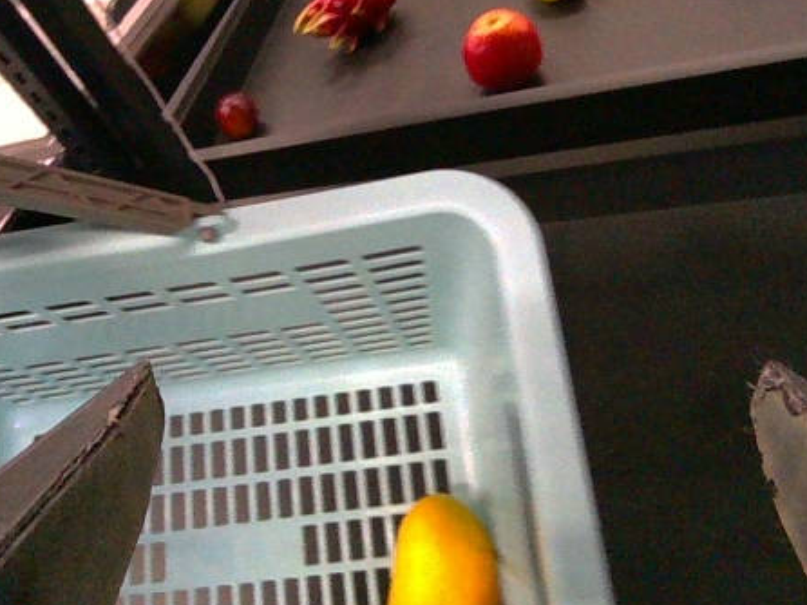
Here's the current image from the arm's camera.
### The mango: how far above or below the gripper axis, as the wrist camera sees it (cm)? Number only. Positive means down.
+23.2

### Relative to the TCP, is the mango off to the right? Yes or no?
Yes

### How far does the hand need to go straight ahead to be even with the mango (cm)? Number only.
12.5

